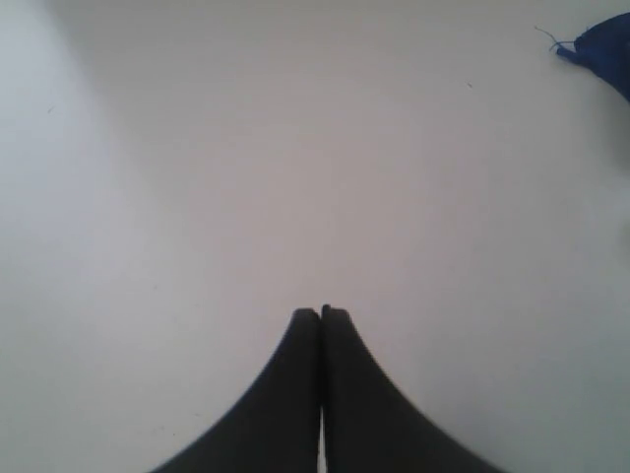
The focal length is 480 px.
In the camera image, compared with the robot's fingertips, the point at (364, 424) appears lower.
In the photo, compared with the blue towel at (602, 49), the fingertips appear lower.
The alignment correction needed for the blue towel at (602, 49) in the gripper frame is 0.22 m right and 0.06 m up.
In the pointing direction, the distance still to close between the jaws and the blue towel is 0.30 m.
